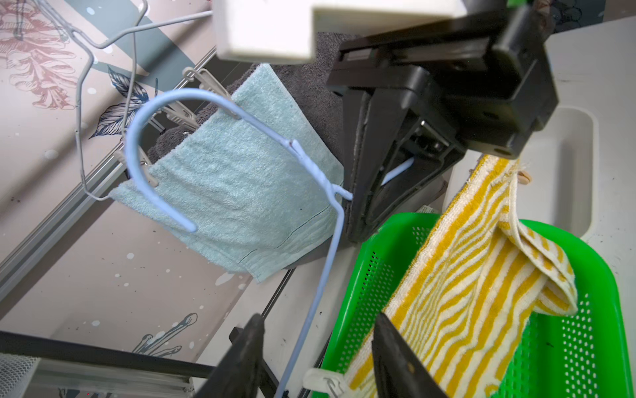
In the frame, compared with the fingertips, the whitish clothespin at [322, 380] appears lower.
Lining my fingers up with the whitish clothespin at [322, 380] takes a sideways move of 0.4 centimetres to the right.
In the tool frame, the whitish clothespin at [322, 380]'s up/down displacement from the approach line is 10.6 centimetres down.
